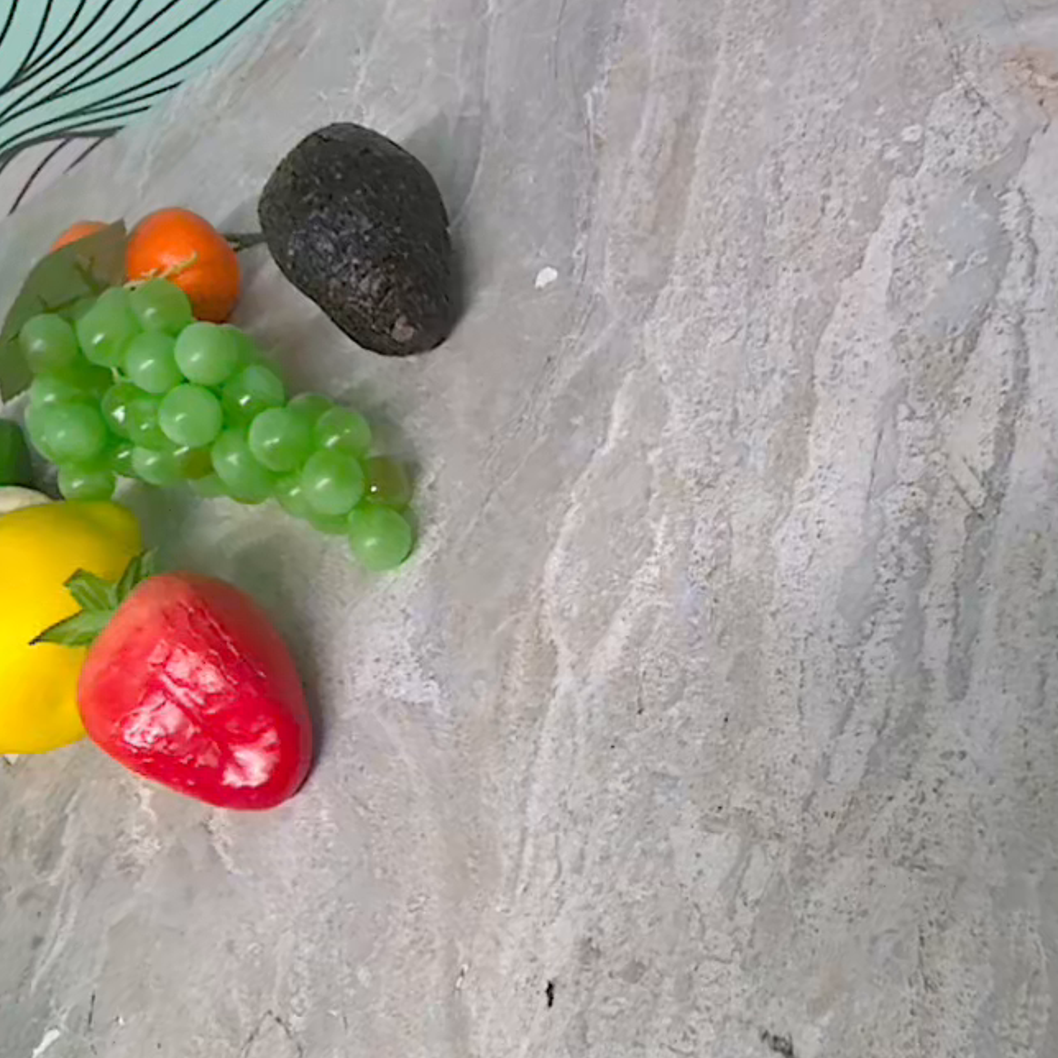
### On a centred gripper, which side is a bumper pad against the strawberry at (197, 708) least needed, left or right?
right

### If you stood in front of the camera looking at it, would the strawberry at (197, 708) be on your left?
no

